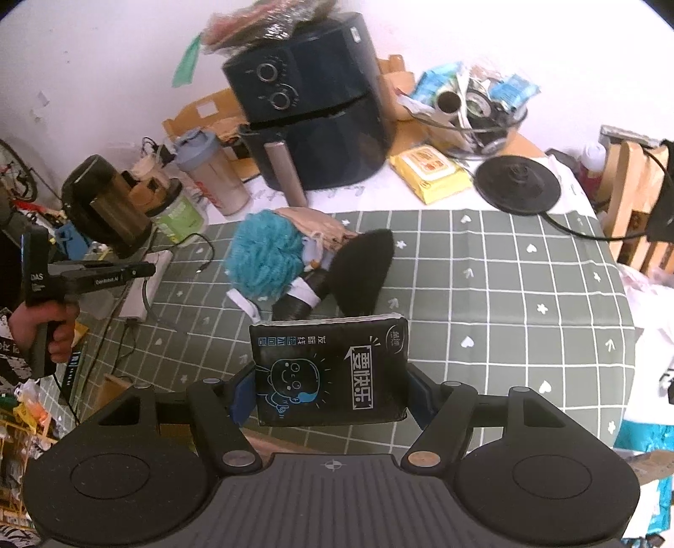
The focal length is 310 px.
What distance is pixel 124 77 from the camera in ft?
2.47

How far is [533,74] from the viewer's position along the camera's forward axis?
0.50 meters

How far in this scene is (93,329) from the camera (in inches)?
23.00

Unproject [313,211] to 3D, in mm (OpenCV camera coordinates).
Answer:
(-29, -123, 467)

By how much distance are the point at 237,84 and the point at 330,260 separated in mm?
348

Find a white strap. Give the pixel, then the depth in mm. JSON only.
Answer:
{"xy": [244, 302], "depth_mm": 464}

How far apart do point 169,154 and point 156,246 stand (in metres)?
0.42

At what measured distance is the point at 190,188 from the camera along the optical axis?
683 millimetres

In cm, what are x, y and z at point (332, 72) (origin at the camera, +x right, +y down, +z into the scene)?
(-0.1, -33.6, 39.9)

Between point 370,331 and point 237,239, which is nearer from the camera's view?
point 370,331

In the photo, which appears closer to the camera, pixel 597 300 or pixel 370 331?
pixel 370 331

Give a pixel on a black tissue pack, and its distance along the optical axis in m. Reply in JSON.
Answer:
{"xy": [331, 371], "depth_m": 0.124}

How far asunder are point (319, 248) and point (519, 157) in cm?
39.7

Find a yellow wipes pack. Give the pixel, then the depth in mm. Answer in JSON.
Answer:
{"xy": [430, 173], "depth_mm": 458}

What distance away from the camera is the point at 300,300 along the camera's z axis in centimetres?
40.4

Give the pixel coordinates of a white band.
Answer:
[304, 290]

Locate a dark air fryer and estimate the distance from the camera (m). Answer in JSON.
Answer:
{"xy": [312, 97], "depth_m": 0.429}

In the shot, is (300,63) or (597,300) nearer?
(597,300)

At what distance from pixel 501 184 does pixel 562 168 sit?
0.518 ft

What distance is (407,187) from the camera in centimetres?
50.8

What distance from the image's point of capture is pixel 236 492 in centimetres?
4.4

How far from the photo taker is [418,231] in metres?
0.45
